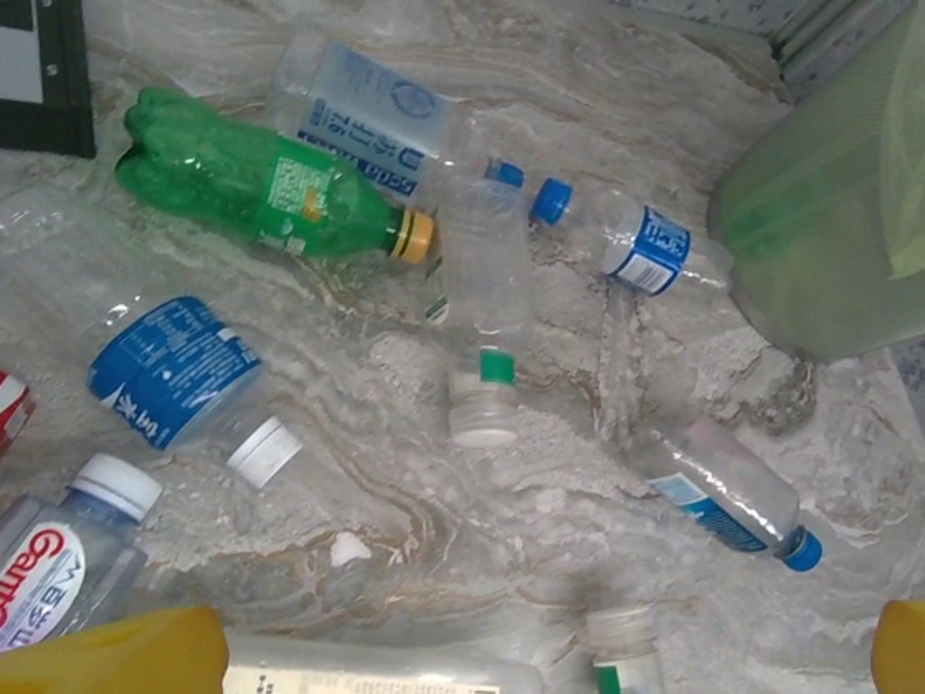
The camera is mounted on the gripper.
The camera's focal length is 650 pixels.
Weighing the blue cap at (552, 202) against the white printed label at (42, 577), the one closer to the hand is the white printed label.
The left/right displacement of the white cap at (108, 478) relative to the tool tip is 18.6 centimetres left.
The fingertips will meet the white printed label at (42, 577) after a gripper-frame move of 19.0 centimetres left, 9.5 centimetres down and 11.9 centimetres forward.
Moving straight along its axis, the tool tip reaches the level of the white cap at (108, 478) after 16.1 centimetres.
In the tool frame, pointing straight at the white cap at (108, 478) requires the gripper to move down.
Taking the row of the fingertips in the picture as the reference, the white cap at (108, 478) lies above it.
